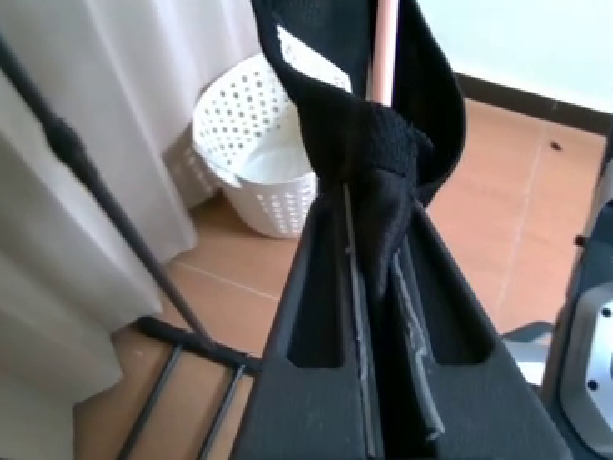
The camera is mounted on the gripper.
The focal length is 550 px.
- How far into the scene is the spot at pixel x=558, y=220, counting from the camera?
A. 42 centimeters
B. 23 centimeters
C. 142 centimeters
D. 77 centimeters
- C
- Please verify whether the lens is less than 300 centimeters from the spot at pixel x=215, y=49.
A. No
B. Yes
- B
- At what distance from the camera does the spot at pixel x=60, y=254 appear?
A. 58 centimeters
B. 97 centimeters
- B
